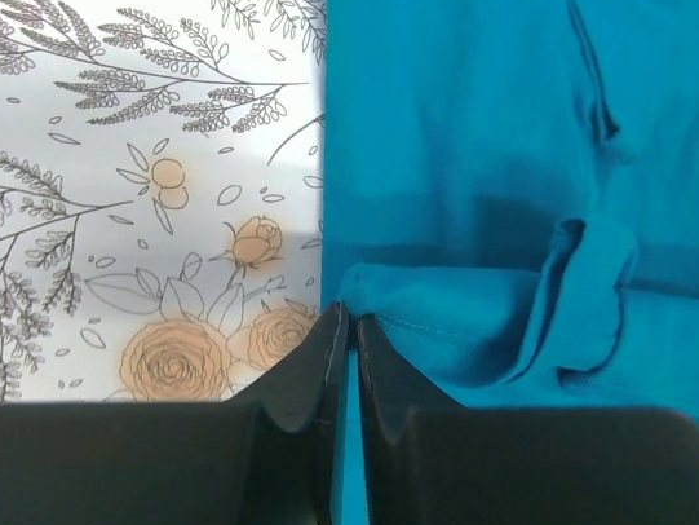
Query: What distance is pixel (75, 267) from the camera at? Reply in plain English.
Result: From the lens, pixel (75, 267) is about 173 mm away.
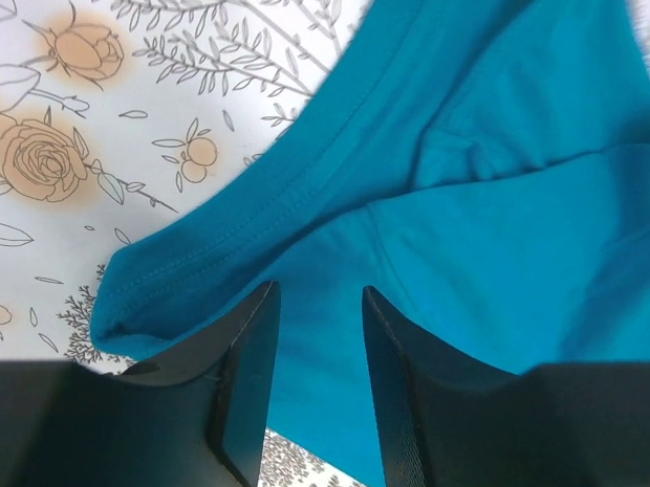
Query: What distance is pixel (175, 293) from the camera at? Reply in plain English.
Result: From the lens, pixel (175, 293) is about 154 mm away.
